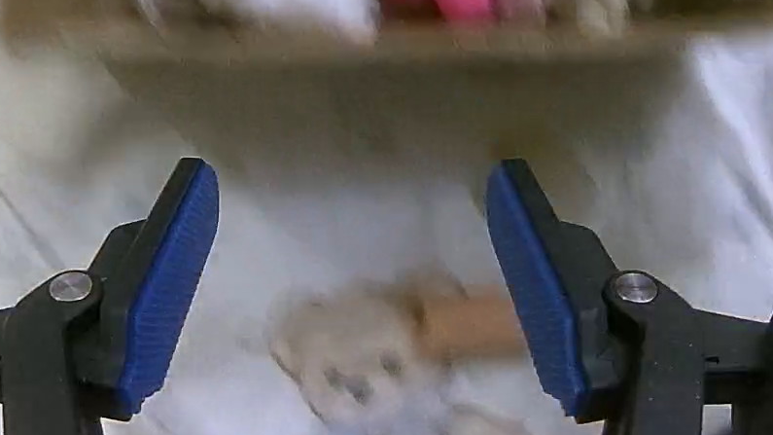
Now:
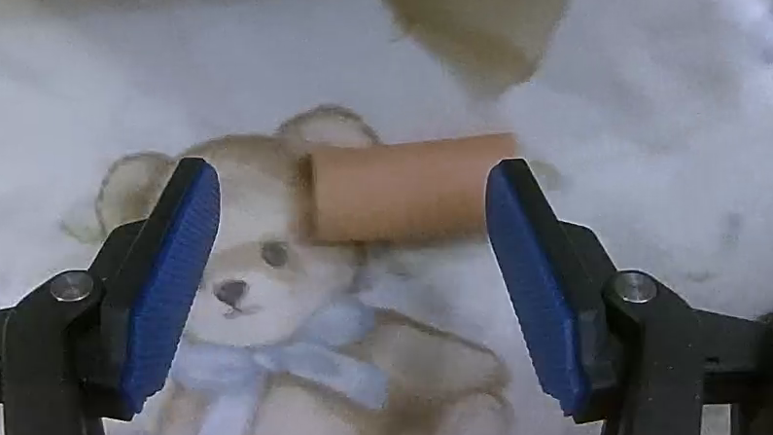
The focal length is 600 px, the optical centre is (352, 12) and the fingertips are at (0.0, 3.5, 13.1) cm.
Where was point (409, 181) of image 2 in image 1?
[483, 317]
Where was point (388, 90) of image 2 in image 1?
[473, 259]
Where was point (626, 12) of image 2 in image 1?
[634, 206]
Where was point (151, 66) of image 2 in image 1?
[313, 233]
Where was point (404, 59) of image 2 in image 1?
[484, 238]
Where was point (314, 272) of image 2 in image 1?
[417, 379]
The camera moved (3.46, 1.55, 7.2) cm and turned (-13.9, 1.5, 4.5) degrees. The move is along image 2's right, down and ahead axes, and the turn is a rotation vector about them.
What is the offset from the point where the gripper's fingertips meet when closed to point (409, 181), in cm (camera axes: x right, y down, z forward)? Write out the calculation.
Same point in image 1: (483, 317)
Lens distortion: too large to triangulate
Depth: about 13.7 cm
Right of the camera = (x - centre x) * depth / focal length = (409 - 352) * 13.7 / 600 = 1.3 cm
Down from the camera = (y - centre y) * depth / focal length = (181 - 12) * 13.7 / 600 = 3.9 cm
From the fingertips = (right, down, depth) - fingertips = (1.3, 3.9, 13.7) - (0.0, 3.5, 13.1) = (1.3, 0.4, 0.6) cm
Between the fingers? yes
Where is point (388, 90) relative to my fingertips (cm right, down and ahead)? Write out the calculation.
Same point in image 1: (473, 259)
Lens distortion: too large to triangulate
Depth: about 15.0 cm
Right of the camera = (x - centre x) * depth / focal length = (388 - 352) * 15.0 / 600 = 0.9 cm
Down from the camera = (y - centre y) * depth / focal length = (90 - 12) * 15.0 / 600 = 1.9 cm
From the fingertips = (right, down, depth) - fingertips = (0.9, 1.9, 15.0) - (0.0, 3.5, 13.1) = (0.9, -1.6, 1.9) cm
Between the fingers? no
